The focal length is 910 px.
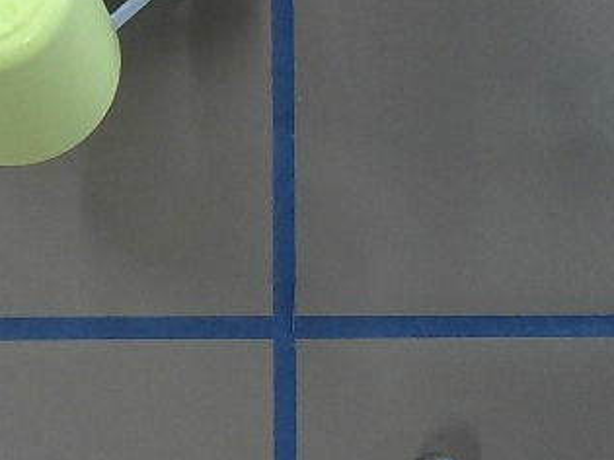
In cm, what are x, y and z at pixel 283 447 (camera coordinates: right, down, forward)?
(-1.0, 9.4, 38.6)

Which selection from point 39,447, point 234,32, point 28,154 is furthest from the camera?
point 234,32

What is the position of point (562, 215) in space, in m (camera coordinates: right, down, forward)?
(0.114, -0.006, 0.409)

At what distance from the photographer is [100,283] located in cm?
38.7

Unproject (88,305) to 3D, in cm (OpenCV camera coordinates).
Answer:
(-9.4, 3.2, 38.6)

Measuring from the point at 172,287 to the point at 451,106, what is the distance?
5.80 inches

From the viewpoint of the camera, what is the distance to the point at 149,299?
38.9 centimetres

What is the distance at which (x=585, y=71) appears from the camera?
418 mm

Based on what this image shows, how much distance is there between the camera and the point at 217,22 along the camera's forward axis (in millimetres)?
406

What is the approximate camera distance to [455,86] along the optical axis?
0.41 meters

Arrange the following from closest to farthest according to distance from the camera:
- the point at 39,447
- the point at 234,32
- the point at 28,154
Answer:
1. the point at 28,154
2. the point at 39,447
3. the point at 234,32

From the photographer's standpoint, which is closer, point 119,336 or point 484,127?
point 119,336

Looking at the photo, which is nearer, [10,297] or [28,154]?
[28,154]

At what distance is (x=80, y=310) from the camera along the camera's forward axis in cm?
38.5

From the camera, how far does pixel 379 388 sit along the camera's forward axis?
393 millimetres

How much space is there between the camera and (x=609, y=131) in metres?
0.42

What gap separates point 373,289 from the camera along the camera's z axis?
0.40 m

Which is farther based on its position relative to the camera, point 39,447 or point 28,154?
point 39,447

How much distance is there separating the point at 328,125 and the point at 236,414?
0.13 m

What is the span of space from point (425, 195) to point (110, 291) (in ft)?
0.47

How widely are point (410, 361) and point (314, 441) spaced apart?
0.05m

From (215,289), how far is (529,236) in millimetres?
141

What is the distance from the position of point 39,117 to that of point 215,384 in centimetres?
15.5
